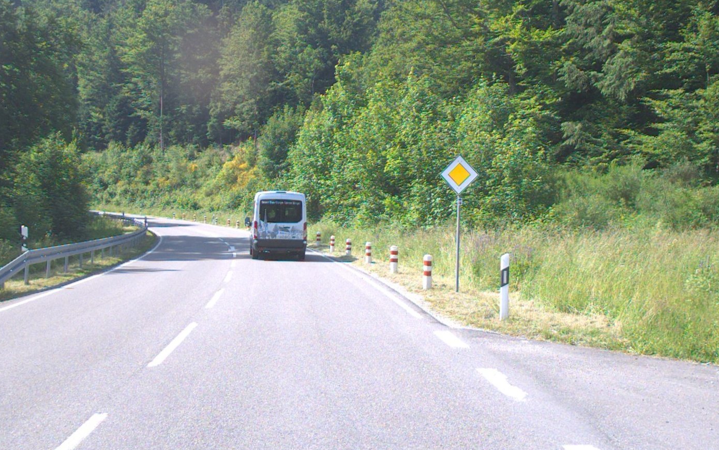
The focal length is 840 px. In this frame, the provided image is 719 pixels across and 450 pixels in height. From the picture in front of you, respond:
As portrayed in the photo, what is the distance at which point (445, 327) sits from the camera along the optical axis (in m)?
12.0

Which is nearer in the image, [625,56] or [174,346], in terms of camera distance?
[174,346]

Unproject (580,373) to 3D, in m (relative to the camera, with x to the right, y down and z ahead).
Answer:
(2.32, 1.48, 8.79)

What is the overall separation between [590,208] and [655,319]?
14.2 metres

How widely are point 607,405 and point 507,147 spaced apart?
2740 cm

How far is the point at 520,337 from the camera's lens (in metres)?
11.3

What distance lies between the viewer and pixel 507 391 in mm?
7491

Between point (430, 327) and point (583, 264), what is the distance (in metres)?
4.23

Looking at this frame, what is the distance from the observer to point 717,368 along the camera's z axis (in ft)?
32.1

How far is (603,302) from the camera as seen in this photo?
1369 cm

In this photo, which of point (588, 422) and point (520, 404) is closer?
point (588, 422)

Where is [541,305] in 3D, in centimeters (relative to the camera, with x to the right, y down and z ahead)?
(317, 133, 1456)

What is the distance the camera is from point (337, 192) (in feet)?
165

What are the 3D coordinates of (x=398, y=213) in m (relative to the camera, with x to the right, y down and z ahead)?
(1.83, -0.53, 39.22)

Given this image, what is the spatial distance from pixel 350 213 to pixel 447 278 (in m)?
28.4

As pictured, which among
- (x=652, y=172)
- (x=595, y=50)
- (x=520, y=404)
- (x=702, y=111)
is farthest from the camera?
(x=595, y=50)

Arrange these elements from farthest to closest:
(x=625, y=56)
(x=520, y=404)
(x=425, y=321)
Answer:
(x=625, y=56)
(x=425, y=321)
(x=520, y=404)

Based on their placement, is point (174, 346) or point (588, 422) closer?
point (588, 422)

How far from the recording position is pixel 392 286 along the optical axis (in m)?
19.0

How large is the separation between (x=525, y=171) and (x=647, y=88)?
15184 mm

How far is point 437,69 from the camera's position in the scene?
59.8 m

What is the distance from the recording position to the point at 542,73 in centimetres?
4425

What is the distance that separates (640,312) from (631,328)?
2.01 feet
